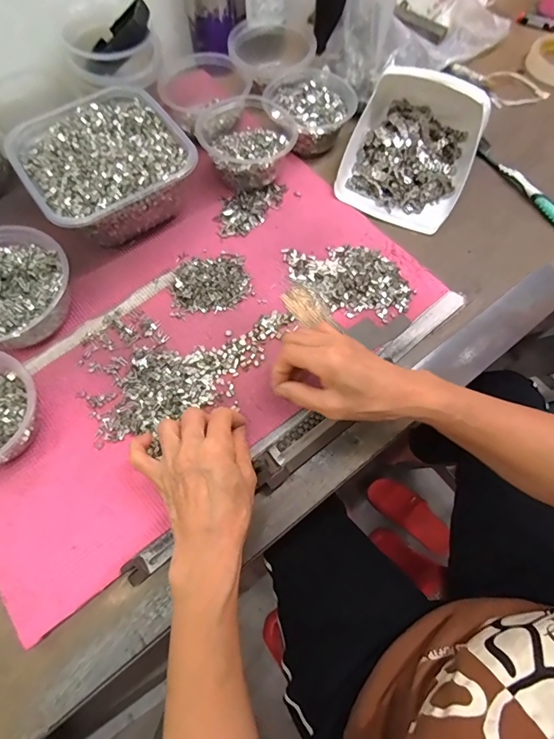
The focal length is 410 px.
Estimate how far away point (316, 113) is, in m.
0.523
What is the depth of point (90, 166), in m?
0.436
